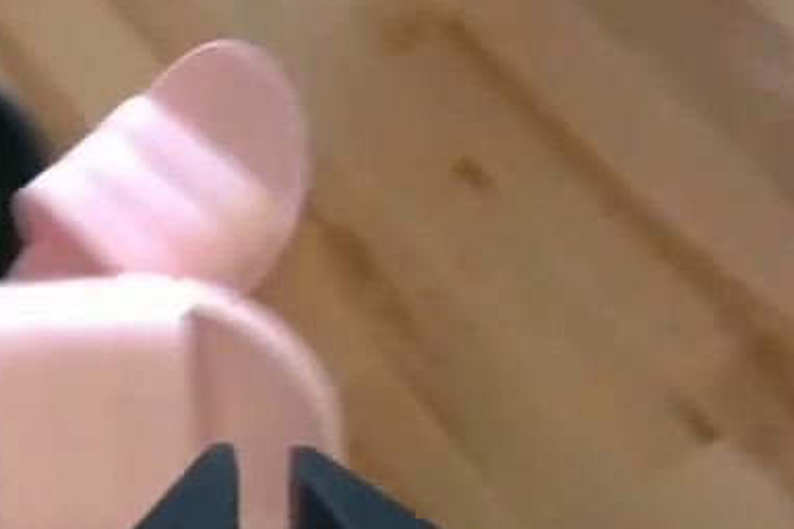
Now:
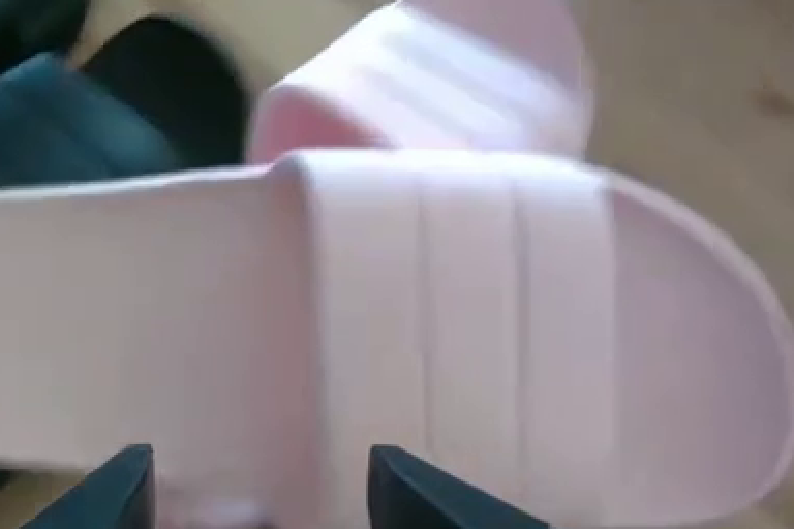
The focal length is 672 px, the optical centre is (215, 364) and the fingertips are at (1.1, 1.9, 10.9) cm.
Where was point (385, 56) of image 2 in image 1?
[117, 155]
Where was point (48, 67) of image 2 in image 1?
out of view
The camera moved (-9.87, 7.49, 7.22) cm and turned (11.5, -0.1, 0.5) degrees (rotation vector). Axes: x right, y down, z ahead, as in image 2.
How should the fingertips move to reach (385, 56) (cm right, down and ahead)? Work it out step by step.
In image 1: (117, 155)
Lens distortion: small
Corrected for the turn = (117, 155) rotated by (-11.5, 0.1, -0.5) degrees = (121, 297)
Disparity in x = 121 − 385 = -264 px
Pixels from centre = 121 − 215 = -94 px
Depth = (focal length × move right − pixels from centre × move ahead) ÷ disparity = (672 × (-9.87) − (-94) × 7.22) ÷ (-264) = (-6632.64 − (-678.68)) ÷ (-264) = -5953.96 ÷ (-264) = 22.6 cm
Right of the camera = (x − centre x) × depth ÷ focal length = (385 − 215) × 22.6 ÷ 672 = 5.7 cm
Down from the camera = (y − centre y) × depth ÷ focal length = (56 − 364) × 22.6 ÷ 672 = -10.4 cm
From the fingertips = (right, down, depth) − fingertips = (5.7, -10.4, 22.6) − (1.1, 1.9, 10.9) = (4.6, -12.3, 11.7) cm
Between the fingers? no
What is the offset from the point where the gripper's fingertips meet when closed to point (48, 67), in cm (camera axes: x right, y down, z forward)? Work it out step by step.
In image 1: out of view, so can't triangulate
Estimated depth ≈ 25.0 cm
Right of the camera ≈ -6.3 cm
Down from the camera ≈ -11.2 cm
From the fingertips = (right, down, depth) − fingertips = (-6.3, -11.2, 25.0) − (1.1, 1.9, 10.9) = (-7.4, -13.1, 14.1) cm
Between the fingers? no
